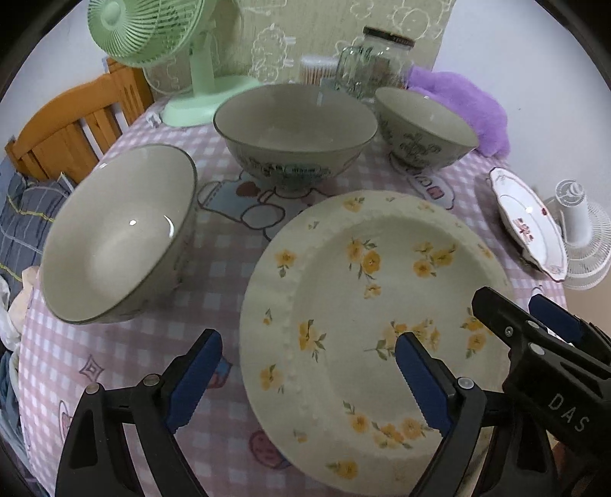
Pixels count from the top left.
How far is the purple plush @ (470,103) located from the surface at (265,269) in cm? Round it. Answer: roughly 39 centimeters
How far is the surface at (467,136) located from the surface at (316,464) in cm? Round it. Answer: roughly 31 centimeters
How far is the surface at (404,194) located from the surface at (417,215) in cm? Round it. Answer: roughly 2 centimeters
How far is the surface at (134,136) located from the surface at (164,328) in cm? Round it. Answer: roughly 31 centimeters
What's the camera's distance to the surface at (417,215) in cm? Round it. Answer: roughly 16 centimeters
